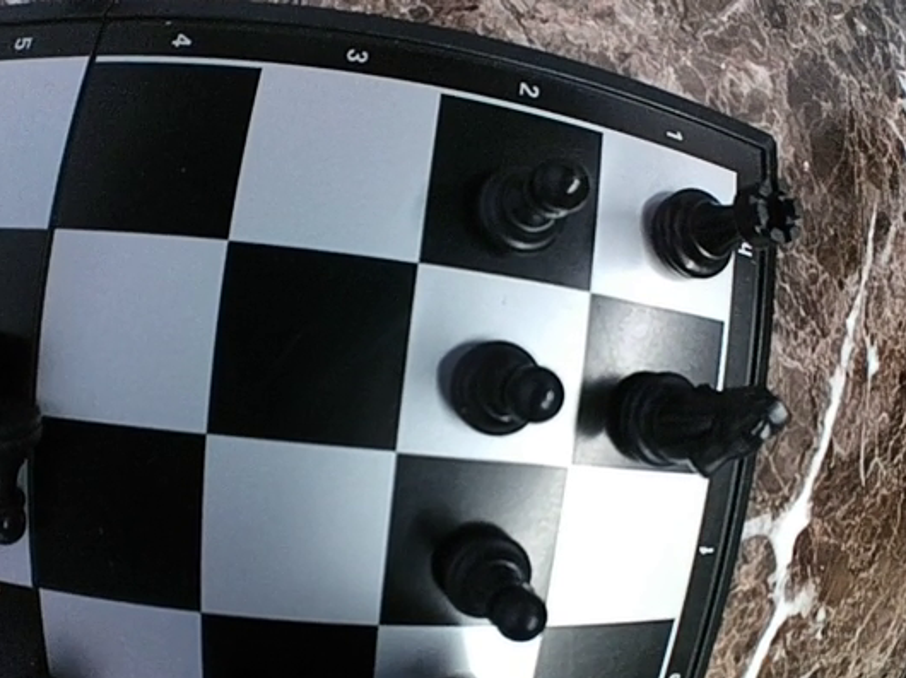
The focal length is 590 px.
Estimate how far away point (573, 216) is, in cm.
10.0
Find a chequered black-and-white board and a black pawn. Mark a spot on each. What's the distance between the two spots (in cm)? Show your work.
Chequered black-and-white board: at (240, 268), depth: about 8.9 cm
Black pawn: at (482, 571), depth: about 9.3 cm
Offset in the image plane: about 6.2 cm
Depth offset = 9.3 - 8.9 = 0.4 cm
Distance = sqrt(offset in the image plane^2 + depth offset^2) = sqrt(6.2^2 + 0.4^2) = 6.2 cm
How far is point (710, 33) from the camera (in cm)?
12.0
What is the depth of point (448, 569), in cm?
9.7
